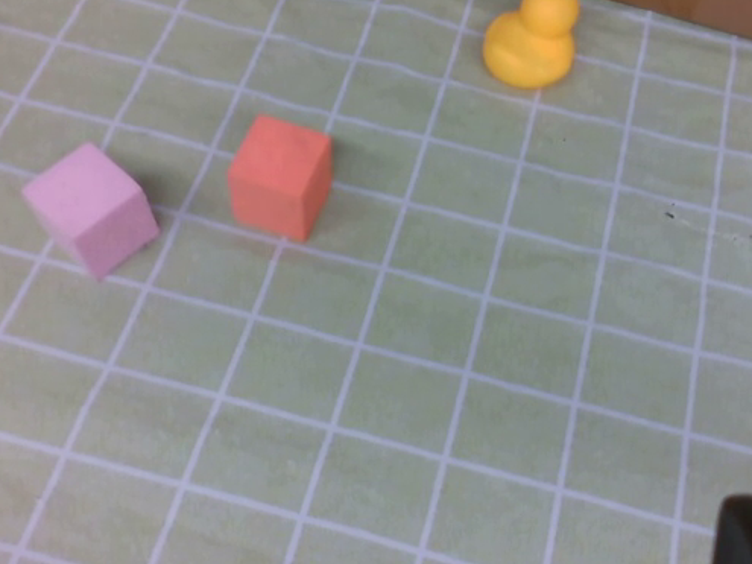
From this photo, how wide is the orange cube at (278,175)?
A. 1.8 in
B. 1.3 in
A.
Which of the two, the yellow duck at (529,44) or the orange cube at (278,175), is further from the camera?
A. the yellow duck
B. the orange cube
A.
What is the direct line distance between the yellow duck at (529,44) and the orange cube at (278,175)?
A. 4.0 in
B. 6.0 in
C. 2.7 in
B.
